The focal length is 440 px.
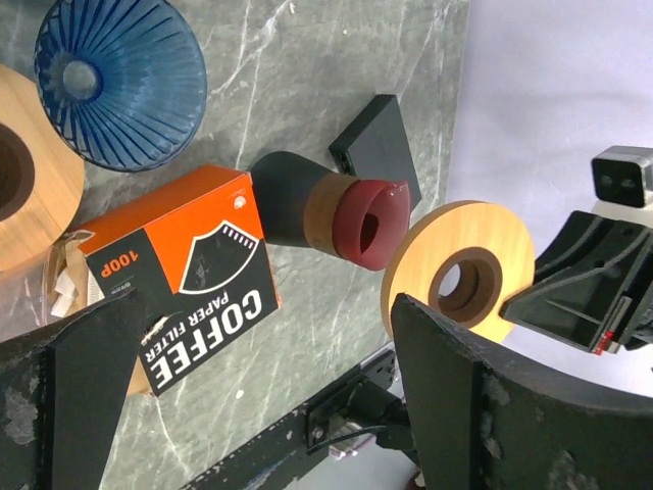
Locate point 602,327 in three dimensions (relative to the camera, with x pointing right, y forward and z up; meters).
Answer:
(0.203, 0.343, -0.061)

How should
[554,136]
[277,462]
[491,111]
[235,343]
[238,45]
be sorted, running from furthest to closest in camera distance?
[491,111] > [554,136] > [277,462] > [235,343] > [238,45]

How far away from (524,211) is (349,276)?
31.9 centimetres

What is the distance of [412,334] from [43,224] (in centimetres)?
23.8

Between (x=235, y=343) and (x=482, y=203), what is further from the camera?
(x=235, y=343)

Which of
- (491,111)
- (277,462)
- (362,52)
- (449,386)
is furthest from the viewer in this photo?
(491,111)

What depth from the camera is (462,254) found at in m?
0.299

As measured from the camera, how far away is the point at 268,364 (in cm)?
49.4

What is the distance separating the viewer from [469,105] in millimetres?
707

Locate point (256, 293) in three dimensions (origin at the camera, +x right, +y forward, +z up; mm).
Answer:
(-60, 373, -41)

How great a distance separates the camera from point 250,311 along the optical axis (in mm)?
374

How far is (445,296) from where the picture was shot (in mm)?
333

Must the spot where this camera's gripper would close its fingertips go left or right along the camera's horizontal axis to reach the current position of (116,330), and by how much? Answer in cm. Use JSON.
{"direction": "left", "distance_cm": 3.9}

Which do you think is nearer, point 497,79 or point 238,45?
point 238,45

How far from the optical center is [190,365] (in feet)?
1.118

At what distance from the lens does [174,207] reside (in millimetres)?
294

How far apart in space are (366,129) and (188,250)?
0.258 meters

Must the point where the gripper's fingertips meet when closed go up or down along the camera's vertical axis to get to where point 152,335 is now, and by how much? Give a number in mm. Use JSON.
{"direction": "down", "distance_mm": 44}

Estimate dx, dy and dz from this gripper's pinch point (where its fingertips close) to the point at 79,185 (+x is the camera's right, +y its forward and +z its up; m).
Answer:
(-0.137, 0.118, 0.056)

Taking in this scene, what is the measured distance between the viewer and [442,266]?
296mm

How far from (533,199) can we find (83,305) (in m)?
0.639

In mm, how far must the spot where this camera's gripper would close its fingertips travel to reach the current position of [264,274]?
225

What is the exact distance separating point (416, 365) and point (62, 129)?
20.3 centimetres

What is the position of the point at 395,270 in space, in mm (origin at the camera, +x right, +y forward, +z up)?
(43, 284, -16)

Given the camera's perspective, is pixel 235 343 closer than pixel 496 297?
No

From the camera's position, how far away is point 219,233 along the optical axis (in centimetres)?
32.1

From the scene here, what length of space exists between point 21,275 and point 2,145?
0.088 m
